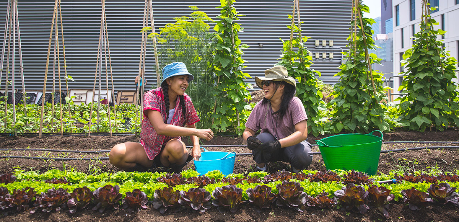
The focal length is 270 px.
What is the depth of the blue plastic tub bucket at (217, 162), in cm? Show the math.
Edge pixels: (193, 160), (235, 160)
Actual size ≈ 34.7 cm
Size in pixels = 235 - 193 = 42 px
Distance from the camera = focal length * actual size / size in pixels = 270 * 34.7 / 42 = 223.1 cm
